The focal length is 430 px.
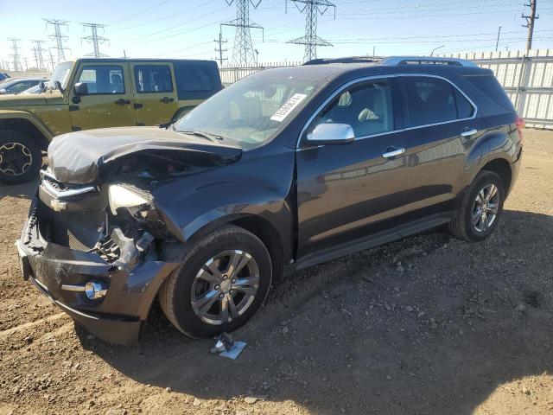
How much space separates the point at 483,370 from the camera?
110 inches

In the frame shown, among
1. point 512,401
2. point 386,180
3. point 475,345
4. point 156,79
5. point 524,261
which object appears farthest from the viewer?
point 156,79

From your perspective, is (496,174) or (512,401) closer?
(512,401)

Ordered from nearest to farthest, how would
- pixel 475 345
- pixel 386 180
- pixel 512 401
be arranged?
pixel 512 401
pixel 475 345
pixel 386 180

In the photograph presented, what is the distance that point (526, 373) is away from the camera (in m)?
2.77

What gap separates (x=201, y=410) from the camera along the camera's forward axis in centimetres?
244

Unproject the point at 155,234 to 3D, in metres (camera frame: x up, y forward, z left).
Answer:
(-0.17, 2.61, 0.74)

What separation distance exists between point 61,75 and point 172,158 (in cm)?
653

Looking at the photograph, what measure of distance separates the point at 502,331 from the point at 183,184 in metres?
2.55

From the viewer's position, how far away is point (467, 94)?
4301 mm

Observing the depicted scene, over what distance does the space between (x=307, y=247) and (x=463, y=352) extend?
4.29 feet

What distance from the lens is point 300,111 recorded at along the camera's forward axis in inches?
126

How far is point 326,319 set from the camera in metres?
3.29

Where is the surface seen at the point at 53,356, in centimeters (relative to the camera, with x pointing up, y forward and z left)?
(-99, 284, 148)

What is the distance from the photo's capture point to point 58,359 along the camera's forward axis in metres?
2.82

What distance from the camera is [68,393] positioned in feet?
8.37

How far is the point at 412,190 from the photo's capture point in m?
3.84

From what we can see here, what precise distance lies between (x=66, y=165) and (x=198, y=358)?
5.27ft

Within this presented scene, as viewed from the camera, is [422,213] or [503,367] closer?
[503,367]

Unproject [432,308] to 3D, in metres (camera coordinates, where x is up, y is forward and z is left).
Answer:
(-0.82, 3.47, -1.26)

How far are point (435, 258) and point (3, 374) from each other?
374 centimetres

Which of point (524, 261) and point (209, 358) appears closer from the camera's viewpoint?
point (209, 358)

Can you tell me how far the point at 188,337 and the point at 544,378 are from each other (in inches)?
92.3
